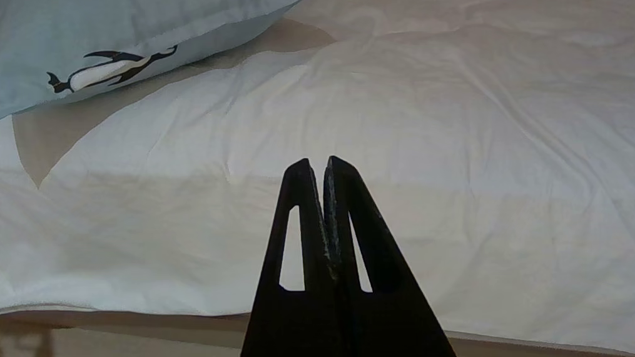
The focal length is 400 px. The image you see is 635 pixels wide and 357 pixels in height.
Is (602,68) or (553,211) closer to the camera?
(553,211)

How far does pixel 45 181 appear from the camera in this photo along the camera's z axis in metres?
0.408

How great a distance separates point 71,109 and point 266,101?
20.8 cm

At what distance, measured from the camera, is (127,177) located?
0.398 metres

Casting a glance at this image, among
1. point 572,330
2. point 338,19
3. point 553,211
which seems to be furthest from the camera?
point 338,19

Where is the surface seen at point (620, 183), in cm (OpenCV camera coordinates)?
(27.6, 0.5, 38.5)

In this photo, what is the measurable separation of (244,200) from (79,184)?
0.576 ft

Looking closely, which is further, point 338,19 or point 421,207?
point 338,19

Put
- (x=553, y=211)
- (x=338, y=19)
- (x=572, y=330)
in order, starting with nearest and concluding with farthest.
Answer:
(x=553, y=211) → (x=572, y=330) → (x=338, y=19)

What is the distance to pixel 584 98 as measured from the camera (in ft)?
1.465

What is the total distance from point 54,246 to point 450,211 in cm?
46.0

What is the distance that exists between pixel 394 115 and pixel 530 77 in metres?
0.185

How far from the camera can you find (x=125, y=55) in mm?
371

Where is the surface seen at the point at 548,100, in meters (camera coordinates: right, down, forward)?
(0.243, -0.082, 0.444)

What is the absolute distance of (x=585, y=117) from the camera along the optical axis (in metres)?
0.424

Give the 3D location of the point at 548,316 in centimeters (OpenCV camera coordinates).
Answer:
(25.8, 15.5, 46.3)

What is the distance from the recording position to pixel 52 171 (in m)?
0.400

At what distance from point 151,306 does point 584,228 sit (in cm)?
49.1

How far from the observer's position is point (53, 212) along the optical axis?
17.15 inches

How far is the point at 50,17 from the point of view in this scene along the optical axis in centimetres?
34.5

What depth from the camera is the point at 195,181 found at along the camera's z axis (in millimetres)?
395

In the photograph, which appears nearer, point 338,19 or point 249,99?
point 249,99

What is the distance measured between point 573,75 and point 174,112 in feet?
1.482
